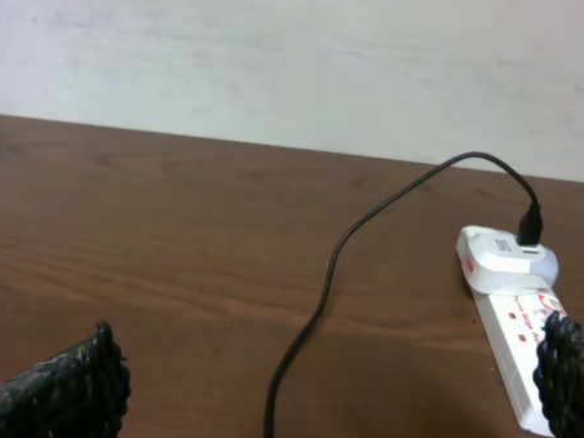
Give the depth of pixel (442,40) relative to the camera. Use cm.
Close to 52.0 centimetres.

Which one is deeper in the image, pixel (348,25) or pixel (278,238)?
Pixel (348,25) is deeper.

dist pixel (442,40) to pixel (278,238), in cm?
Roughly 33.4 centimetres in a straight line.

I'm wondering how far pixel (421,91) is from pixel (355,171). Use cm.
I get 14.0 centimetres.

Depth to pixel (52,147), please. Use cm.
That's 59.8 centimetres.

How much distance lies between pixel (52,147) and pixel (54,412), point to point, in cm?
Roughly 61.0 centimetres.

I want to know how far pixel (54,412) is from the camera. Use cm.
Approximately 7.6 centimetres.

